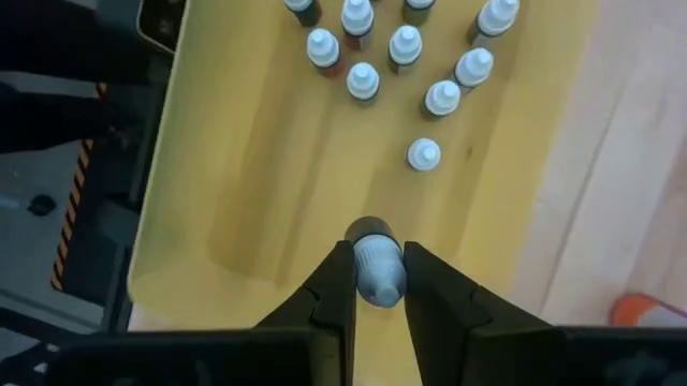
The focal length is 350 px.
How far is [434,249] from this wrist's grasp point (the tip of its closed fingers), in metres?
0.135

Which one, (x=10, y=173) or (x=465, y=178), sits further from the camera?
(x=10, y=173)

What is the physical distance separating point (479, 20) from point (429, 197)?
0.357 feet

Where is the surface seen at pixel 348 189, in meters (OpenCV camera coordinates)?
(0.003, -0.004, 0.236)

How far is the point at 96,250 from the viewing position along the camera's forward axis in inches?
46.46

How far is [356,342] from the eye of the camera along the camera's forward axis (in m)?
0.241

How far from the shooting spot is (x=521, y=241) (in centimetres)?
22.8

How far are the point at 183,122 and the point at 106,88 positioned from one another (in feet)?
3.600

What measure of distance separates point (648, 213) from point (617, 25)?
0.121 m

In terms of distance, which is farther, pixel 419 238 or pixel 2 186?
pixel 2 186

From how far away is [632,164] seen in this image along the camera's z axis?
0.220 meters

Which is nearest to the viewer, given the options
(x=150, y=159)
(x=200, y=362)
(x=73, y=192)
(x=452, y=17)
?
(x=200, y=362)

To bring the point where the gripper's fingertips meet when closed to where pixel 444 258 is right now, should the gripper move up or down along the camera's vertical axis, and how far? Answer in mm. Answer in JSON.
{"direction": "down", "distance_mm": 25}

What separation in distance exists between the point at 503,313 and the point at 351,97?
19.2 cm

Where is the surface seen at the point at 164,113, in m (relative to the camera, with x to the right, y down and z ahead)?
(-0.120, -0.055, 0.231)

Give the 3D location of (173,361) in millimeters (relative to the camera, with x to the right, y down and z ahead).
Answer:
(-17, 17, 35)

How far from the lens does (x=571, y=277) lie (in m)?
0.228

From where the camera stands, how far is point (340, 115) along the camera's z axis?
9.16 inches

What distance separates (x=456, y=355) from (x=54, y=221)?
1.524 metres

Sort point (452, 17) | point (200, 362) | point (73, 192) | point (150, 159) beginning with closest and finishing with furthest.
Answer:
point (200, 362)
point (452, 17)
point (150, 159)
point (73, 192)

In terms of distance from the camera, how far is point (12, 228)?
1.204 m

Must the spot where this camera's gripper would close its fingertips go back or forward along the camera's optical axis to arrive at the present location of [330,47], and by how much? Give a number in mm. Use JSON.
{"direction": "forward", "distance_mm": 83}

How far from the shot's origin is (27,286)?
122.1cm

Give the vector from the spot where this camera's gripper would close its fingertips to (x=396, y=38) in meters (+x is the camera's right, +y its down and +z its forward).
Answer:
(0.018, -0.104, 0.079)

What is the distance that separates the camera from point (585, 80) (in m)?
0.219

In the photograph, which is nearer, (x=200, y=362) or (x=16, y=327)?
(x=200, y=362)

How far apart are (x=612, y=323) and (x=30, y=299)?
1.657 meters
